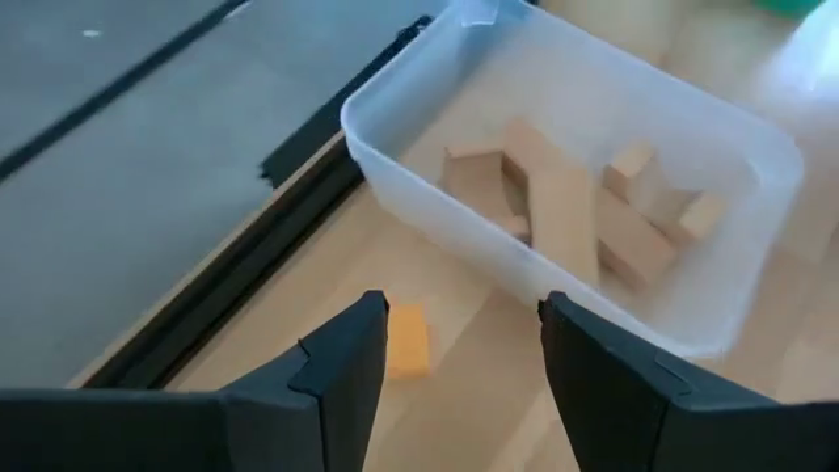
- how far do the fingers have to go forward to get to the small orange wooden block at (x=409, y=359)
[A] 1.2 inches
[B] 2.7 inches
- [B]
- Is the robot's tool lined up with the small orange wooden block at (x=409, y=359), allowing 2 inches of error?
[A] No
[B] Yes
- [A]
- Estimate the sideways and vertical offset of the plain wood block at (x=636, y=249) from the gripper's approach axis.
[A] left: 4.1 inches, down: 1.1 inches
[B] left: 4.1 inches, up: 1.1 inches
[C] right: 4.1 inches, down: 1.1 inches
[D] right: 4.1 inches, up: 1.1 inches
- [C]
